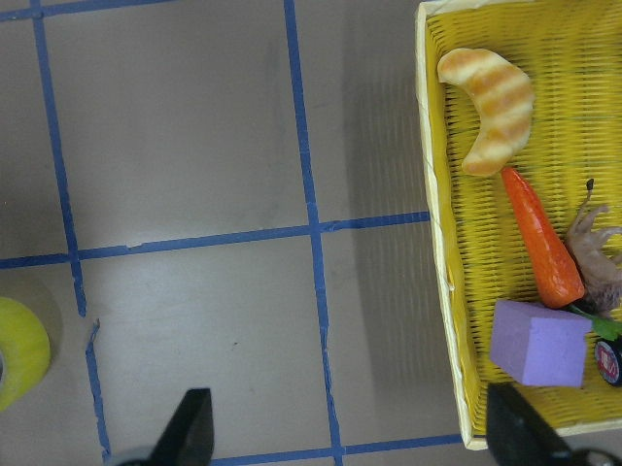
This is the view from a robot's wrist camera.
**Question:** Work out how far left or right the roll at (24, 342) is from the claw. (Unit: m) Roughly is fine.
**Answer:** Roughly 0.29 meters left for the roll at (24, 342).

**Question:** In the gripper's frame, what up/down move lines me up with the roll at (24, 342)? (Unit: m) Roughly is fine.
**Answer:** Go 0.07 meters down.

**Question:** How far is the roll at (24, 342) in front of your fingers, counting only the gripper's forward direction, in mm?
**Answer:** About 260 millimeters, forward only.

